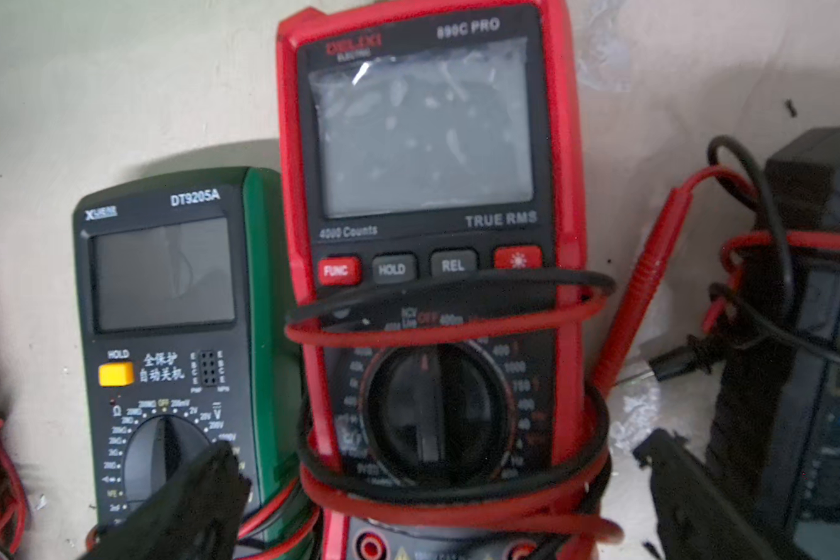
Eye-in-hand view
From the wrist camera's view, toward which side should the green multimeter at column 167, row 277 be moved to get in line with the gripper?
=> right
The green multimeter at column 167, row 277 stays where it is. Does the red multimeter at column 428, row 133 need to be moved left or right to reach it?
=> left
Is 3 cm of forward travel too little to carry the fingertips to the point where they line up with the red multimeter at column 428, row 133? Answer yes or no.
=> Yes
To get to the red multimeter at column 428, row 133, does the green multimeter at column 167, row 277 need to travel up or down in the frame?
=> up
